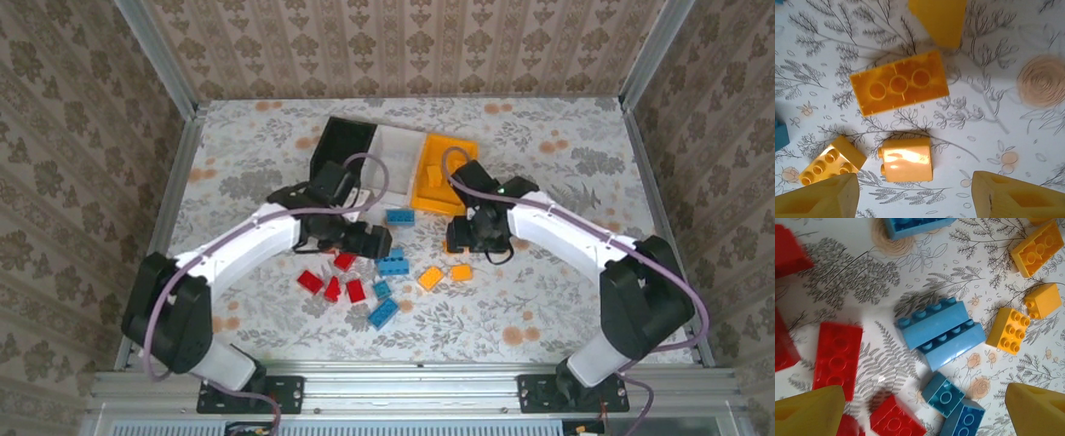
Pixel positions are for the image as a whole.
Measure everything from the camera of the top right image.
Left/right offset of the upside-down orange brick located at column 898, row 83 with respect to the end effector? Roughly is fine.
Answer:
Something like 1 cm to the left.
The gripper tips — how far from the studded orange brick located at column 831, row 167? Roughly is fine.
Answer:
I'd put it at 10 cm.
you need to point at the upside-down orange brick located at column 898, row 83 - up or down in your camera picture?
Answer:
The gripper should go up.
